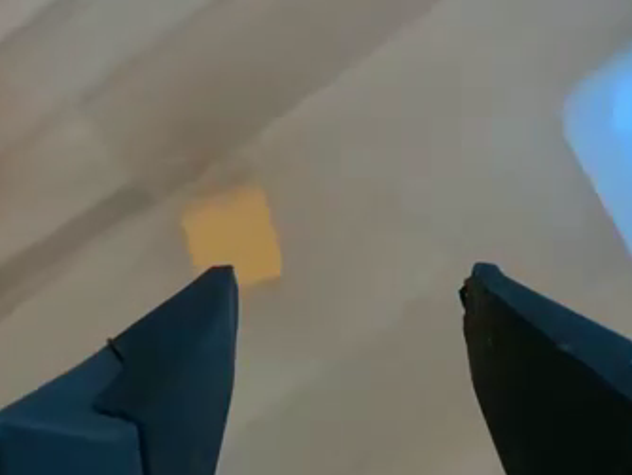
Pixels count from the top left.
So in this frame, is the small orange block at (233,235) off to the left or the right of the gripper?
left
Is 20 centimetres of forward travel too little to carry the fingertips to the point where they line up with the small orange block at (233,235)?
no
